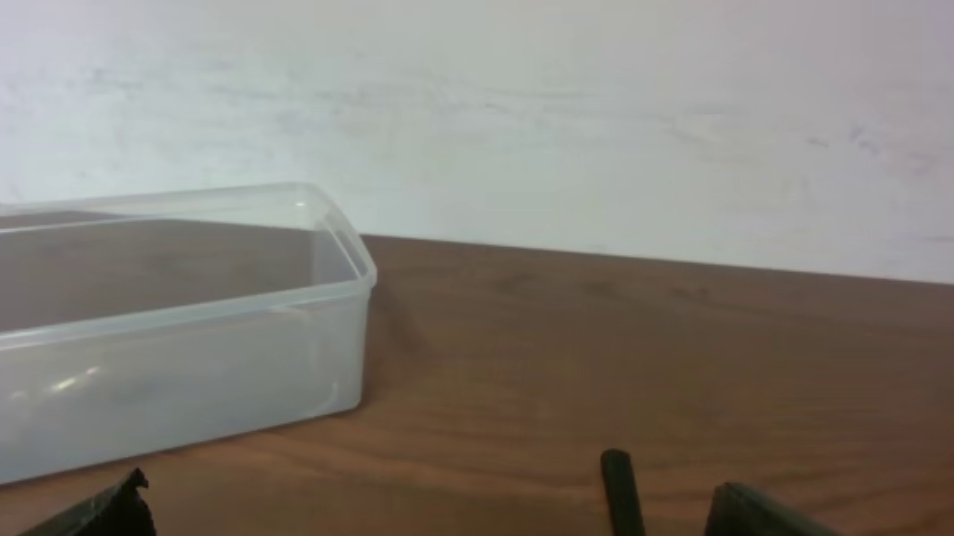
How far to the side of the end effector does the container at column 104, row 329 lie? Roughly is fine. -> Left: 15 centimeters
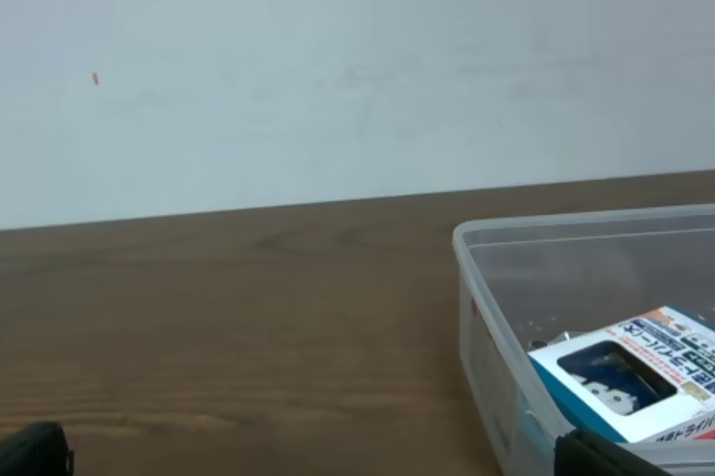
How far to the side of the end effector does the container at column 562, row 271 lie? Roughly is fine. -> Right: 17 centimeters
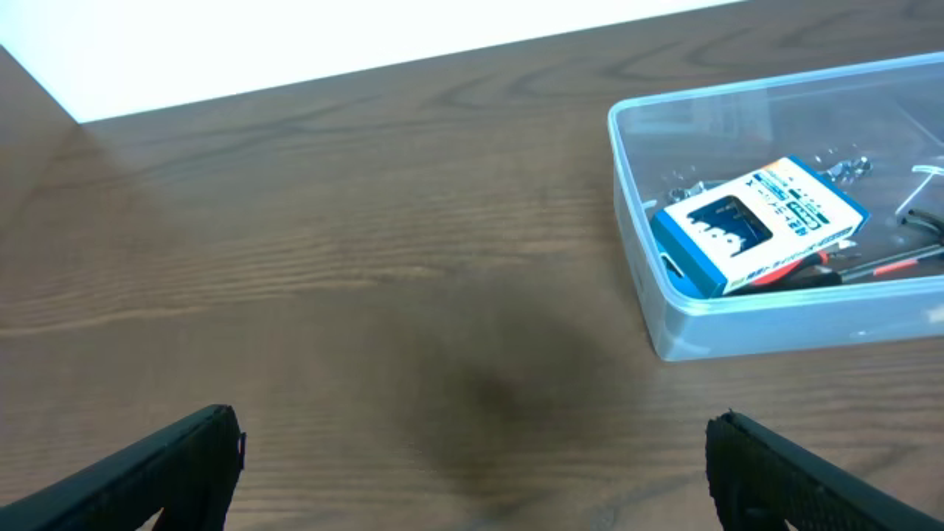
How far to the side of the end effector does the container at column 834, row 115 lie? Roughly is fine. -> Right: 28 centimeters
